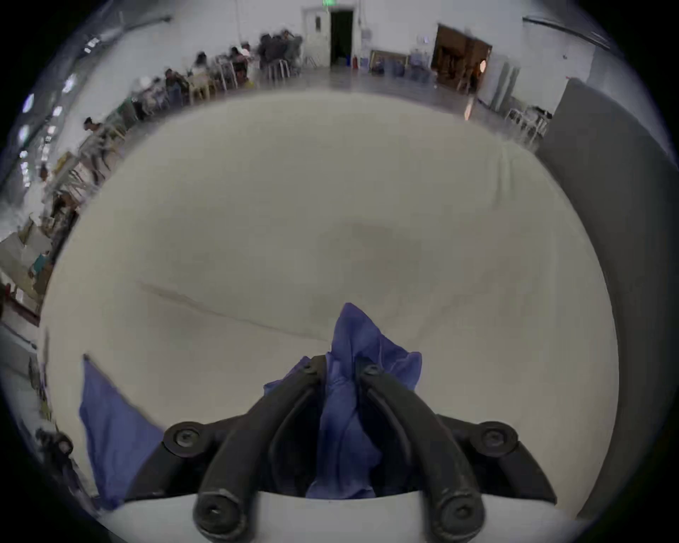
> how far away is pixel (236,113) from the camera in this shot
~0.494 meters
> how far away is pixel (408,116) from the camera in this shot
~0.469 meters
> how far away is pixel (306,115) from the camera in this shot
~0.477 meters
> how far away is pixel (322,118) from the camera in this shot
~0.476 meters
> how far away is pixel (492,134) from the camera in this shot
~0.498 meters
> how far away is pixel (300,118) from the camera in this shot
~0.478 meters
